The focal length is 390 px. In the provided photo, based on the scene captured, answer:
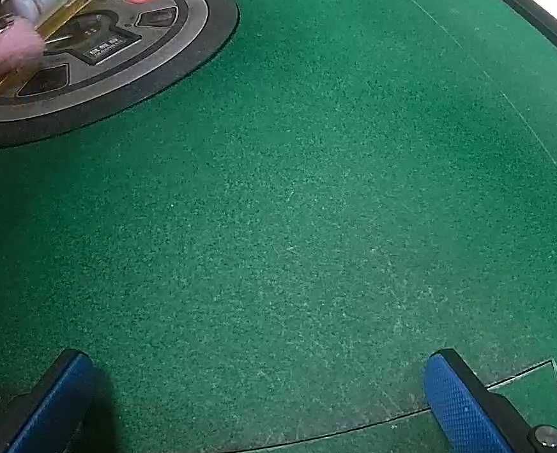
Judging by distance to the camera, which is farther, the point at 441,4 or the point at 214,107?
the point at 441,4

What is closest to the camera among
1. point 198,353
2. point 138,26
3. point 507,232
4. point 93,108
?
point 198,353

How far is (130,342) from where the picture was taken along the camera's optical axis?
116 mm

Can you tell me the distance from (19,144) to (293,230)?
14.5cm

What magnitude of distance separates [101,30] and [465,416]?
285 millimetres

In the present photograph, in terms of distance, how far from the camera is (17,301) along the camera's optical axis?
4.73 inches

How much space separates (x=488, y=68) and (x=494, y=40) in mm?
55

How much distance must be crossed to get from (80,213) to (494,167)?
0.18m

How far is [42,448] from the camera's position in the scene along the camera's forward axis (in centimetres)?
6.5

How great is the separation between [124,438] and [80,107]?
0.526 feet

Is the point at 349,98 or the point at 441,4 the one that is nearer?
the point at 349,98

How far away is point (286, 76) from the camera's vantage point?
19.5 cm

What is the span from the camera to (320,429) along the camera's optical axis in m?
0.10

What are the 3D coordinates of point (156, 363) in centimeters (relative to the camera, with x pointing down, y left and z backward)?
(4.2, 3.8, -11.2)

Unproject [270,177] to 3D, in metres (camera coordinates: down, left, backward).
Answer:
(-0.019, 0.003, -0.155)

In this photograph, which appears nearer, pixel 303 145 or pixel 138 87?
pixel 303 145

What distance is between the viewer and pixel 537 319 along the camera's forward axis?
123 mm

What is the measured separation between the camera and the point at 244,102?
0.18 meters

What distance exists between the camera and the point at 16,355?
0.357 feet

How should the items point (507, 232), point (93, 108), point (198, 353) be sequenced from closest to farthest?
1. point (198, 353)
2. point (507, 232)
3. point (93, 108)

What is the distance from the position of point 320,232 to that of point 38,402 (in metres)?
0.11

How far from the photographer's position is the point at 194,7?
0.799 feet

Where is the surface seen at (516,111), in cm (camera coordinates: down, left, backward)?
(-6.8, -14.0, -19.4)
